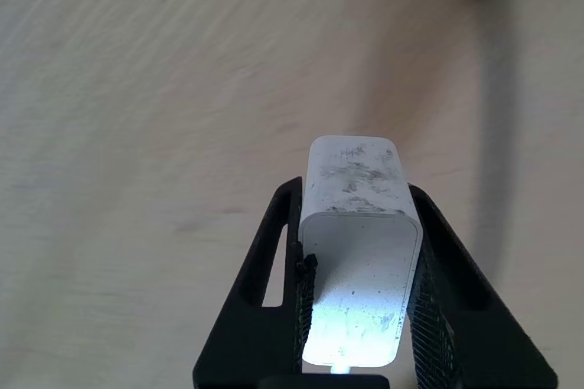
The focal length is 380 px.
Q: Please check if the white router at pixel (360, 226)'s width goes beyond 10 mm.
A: Yep
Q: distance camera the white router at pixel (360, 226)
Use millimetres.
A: Approximately 89 mm
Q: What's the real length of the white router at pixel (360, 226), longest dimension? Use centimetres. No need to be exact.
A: Approximately 7 cm
